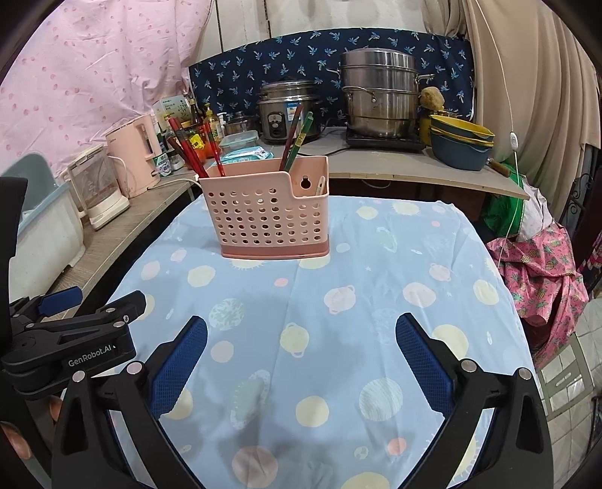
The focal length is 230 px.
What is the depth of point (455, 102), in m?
0.696
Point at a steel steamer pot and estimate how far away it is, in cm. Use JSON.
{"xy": [379, 80], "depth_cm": 55.1}
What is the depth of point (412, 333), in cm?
8.2
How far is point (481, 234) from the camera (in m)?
0.687
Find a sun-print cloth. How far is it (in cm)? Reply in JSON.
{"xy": [301, 391], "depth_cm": 21.2}
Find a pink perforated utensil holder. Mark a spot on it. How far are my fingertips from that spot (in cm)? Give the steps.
Where the fingertips would meet: at (304, 317), depth ~ 12.9 cm
Pink perforated utensil holder: at (266, 213), depth ~ 32.4 cm
Ahead = object depth - fingertip depth = 32.4 - 12.9 = 19.5 cm
Right of the fingertips ~ -5.2 cm
Down from the fingertips ~ -9.3 cm
Straight-line distance = sqrt(ahead**2 + right**2 + down**2) = sqrt(19.5**2 + (-5.2)**2 + (-9.3)**2) = 22.2 cm
